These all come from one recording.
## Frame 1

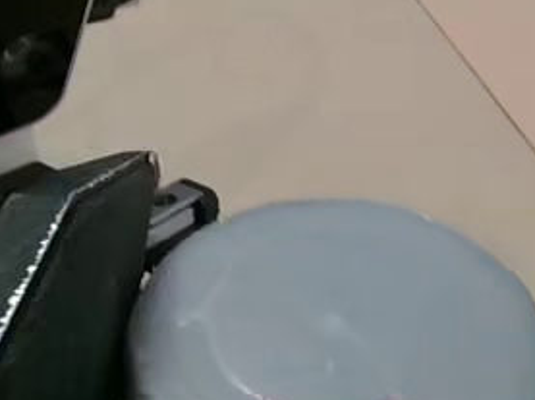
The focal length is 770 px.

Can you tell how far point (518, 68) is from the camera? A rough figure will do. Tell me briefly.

The z-distance from the camera to point (518, 68) is 45 cm.

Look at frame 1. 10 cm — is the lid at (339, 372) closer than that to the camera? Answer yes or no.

Yes.

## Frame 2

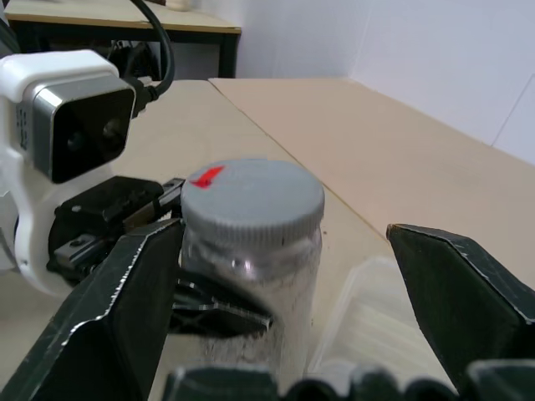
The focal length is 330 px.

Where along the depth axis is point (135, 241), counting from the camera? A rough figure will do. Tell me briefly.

The depth of point (135, 241) is 8 cm.

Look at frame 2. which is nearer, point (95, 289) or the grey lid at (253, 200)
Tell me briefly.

Looking at point (95, 289) and the grey lid at (253, 200), the camera sits closer to point (95, 289).

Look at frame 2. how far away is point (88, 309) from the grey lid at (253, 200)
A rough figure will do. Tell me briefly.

Between the grey lid at (253, 200) and point (88, 309), the distance is 6 cm.

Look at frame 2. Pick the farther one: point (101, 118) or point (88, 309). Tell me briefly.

Of the two, point (101, 118) and point (88, 309), the farther is point (101, 118).

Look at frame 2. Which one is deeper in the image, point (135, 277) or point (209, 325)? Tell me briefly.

Between point (209, 325) and point (135, 277), the object deeper in the scene is point (209, 325).

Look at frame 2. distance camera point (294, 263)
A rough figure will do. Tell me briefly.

Point (294, 263) has a depth from the camera of 11 cm.

